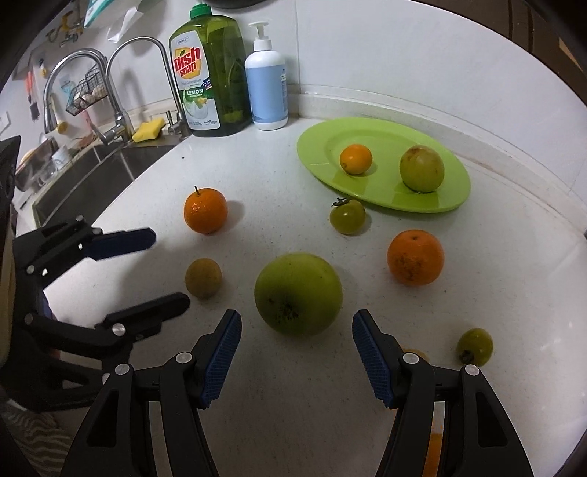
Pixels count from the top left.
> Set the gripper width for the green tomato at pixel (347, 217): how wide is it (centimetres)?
About 2.8 cm across.
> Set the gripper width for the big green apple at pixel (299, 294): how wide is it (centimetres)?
About 4.8 cm across.
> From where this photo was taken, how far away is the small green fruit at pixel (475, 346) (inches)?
4.0 in from the camera.
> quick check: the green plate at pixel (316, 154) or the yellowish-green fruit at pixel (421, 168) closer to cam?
the yellowish-green fruit
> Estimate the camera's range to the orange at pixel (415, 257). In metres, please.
About 0.132 m from the camera.
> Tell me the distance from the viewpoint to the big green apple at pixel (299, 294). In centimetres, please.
Estimated at 11.0 cm.
